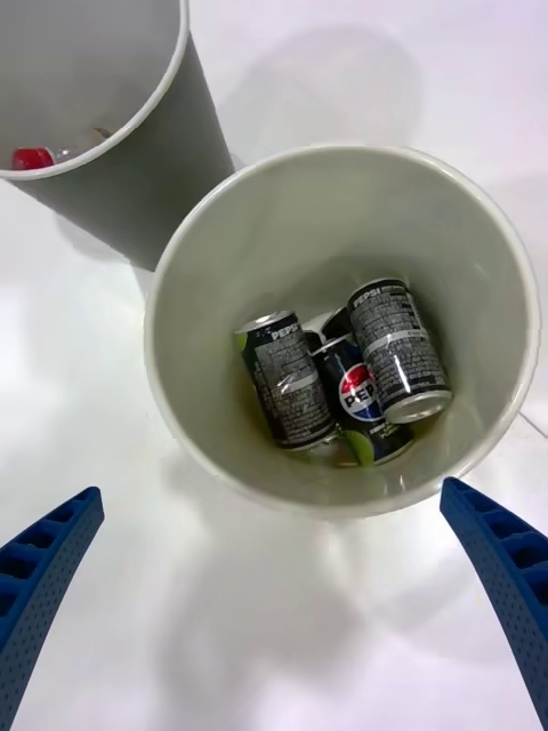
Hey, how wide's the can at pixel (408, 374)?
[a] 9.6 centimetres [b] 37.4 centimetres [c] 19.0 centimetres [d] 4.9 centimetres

[d]

